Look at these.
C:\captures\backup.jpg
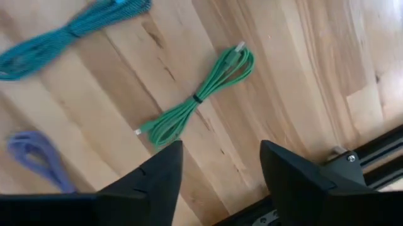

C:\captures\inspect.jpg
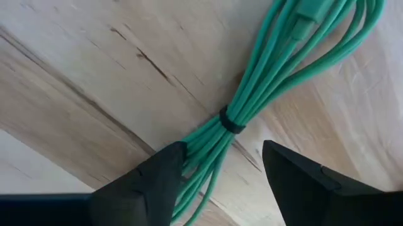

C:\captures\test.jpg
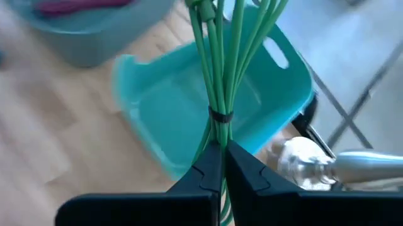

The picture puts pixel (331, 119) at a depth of 1727 mm.
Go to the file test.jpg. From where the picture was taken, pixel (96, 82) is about 323 mm away.
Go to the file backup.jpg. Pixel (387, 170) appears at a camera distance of 303 mm.
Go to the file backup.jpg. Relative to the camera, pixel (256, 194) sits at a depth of 305 mm.
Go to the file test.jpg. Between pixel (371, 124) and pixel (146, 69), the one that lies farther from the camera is pixel (371, 124).
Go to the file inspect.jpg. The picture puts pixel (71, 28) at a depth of 66 mm.
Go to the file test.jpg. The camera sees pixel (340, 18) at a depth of 2168 mm.
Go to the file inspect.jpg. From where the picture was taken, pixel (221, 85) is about 85 mm away.
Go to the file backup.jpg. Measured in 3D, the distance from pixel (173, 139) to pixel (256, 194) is 156 mm.
